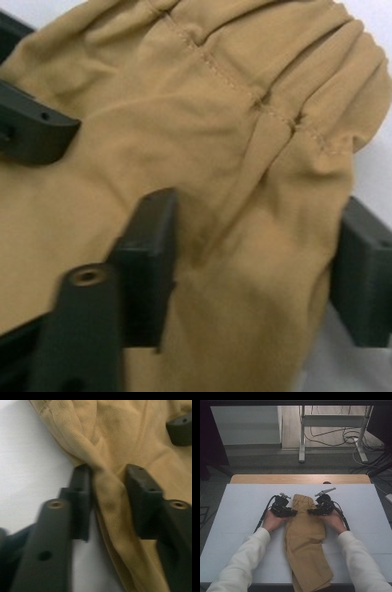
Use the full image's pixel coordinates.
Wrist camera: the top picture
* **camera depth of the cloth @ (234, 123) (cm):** 9.3
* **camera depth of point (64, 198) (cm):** 11.4
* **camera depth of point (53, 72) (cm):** 12.6
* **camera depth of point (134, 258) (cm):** 7.1
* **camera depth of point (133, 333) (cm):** 7.3
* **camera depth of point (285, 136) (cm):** 8.9
